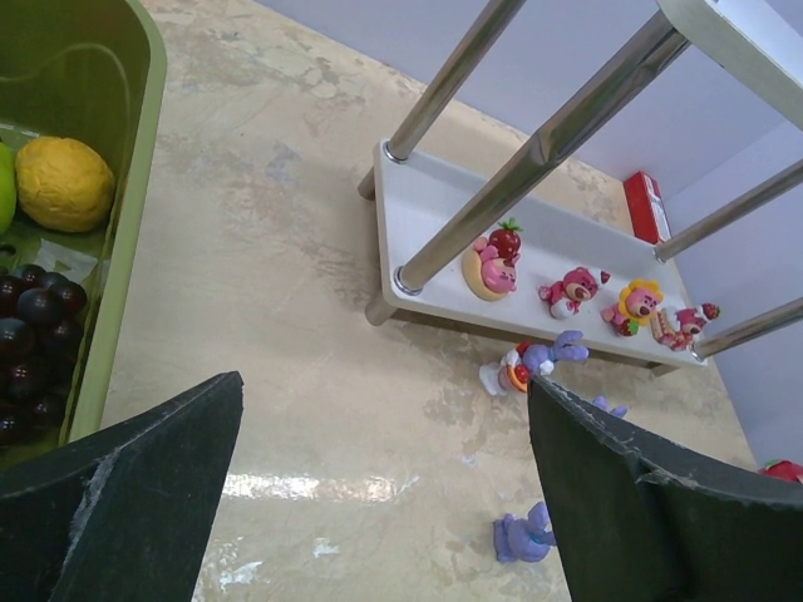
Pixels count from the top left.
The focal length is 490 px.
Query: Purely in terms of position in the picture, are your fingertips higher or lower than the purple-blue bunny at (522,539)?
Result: Higher.
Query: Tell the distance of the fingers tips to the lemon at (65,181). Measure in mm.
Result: 280 mm.
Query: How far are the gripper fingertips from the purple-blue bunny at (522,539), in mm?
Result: 322 mm.
